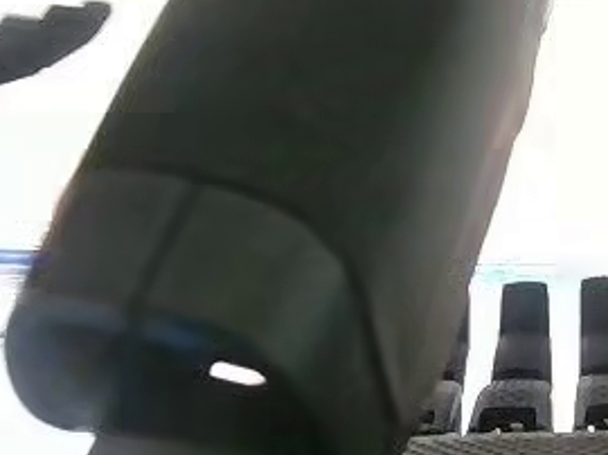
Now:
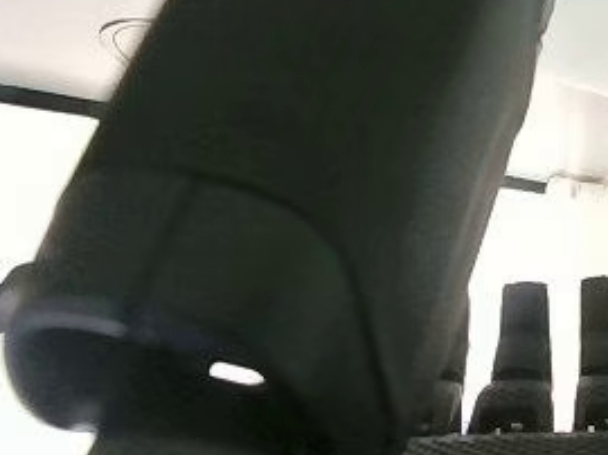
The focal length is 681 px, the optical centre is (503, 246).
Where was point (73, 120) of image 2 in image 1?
out of view
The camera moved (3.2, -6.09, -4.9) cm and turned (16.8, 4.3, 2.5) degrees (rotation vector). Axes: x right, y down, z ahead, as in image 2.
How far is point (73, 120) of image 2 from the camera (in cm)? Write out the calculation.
Match in image 1: out of view, so can't triangulate
Depth ≈ 269.6 cm
